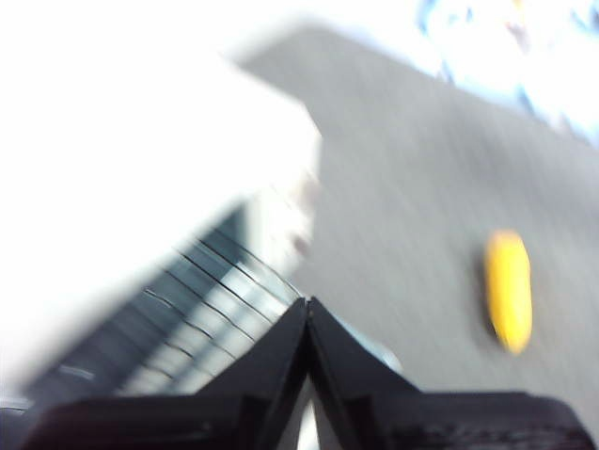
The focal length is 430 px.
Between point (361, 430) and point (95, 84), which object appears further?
point (95, 84)

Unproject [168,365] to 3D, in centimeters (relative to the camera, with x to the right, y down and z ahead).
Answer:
(-12.4, 13.4, 40.8)

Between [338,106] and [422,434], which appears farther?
[338,106]

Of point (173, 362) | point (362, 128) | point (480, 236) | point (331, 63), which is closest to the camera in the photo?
point (173, 362)

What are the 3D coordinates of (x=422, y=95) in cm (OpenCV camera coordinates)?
(22.3, -23.4, 77.2)

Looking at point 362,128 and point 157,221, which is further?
point 362,128

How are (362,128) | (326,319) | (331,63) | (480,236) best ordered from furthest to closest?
1. (331,63)
2. (362,128)
3. (480,236)
4. (326,319)

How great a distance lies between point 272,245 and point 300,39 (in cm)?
58.3

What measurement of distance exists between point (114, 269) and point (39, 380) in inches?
2.90

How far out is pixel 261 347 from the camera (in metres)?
0.098

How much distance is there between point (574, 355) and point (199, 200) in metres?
0.442

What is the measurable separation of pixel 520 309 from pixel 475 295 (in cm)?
5.7

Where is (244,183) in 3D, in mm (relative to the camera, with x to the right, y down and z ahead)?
(-43, -33, 333)

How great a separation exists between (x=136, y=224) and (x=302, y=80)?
0.567 metres

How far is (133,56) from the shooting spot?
1.383ft

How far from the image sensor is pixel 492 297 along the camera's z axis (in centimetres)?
48.9

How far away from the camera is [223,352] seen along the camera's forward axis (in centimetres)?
42.6

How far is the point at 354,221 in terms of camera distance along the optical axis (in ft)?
1.898

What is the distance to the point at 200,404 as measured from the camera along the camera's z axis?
56 mm

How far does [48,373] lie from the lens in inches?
9.96

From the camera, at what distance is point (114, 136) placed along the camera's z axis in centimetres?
35.0

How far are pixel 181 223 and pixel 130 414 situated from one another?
25.3 cm

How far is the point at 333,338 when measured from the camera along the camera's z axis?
0.101 m
